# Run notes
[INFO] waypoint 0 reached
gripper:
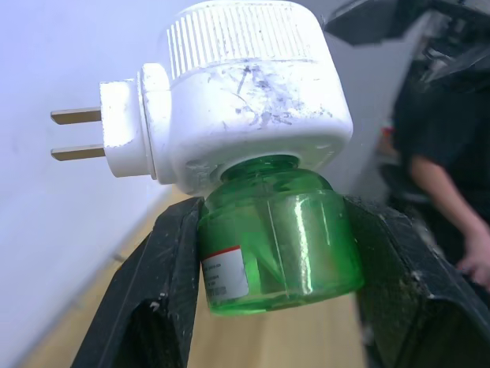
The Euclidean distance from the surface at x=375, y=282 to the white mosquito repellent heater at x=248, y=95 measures 6 centimeters.
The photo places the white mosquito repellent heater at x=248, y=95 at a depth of 8 centimeters.
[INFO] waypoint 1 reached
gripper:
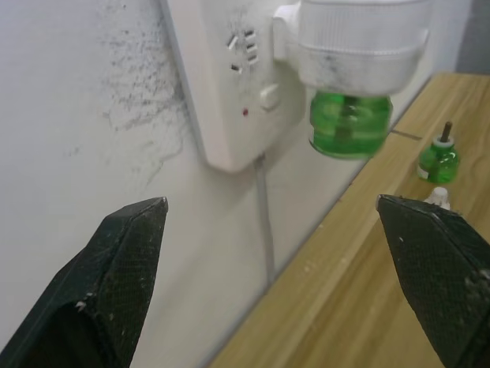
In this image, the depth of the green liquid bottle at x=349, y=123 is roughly 17 centimeters.
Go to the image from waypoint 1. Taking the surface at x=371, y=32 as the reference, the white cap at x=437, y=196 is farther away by 22 centimeters.
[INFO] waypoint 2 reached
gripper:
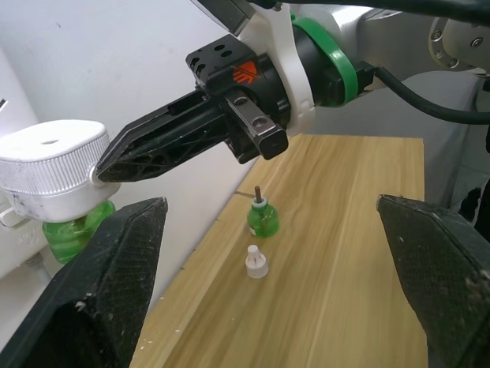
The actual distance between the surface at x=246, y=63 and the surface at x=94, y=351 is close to 13 centimeters.
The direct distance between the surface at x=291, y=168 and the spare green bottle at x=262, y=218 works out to 16 centimeters.
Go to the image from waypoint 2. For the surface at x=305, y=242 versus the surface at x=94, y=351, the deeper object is the surface at x=305, y=242.
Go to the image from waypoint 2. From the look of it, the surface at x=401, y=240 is 9 centimeters from the camera.
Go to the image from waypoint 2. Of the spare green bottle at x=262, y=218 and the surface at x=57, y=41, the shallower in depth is the surface at x=57, y=41.
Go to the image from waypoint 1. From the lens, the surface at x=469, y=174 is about 38 centimeters away.
